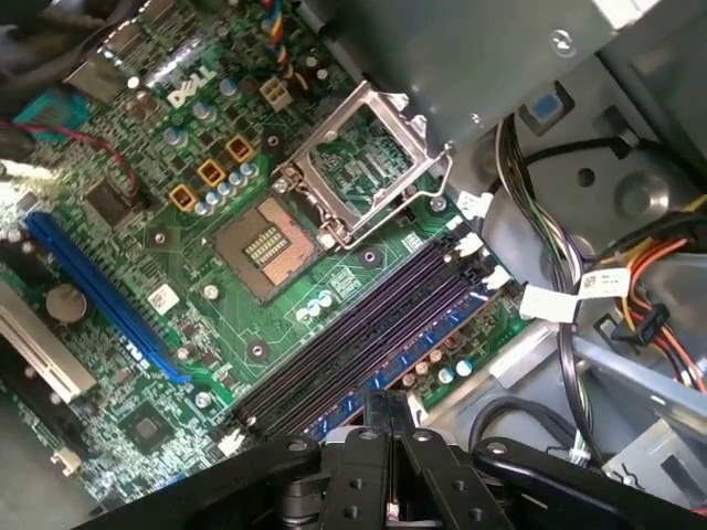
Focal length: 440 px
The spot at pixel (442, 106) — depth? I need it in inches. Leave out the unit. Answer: 6.5
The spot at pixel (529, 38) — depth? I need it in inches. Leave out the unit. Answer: 3.9
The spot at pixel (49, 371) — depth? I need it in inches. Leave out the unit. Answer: 8.3
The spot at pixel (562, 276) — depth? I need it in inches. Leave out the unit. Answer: 8.3
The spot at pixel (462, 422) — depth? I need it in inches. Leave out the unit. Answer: 9.5
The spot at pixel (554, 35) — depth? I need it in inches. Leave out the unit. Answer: 3.6
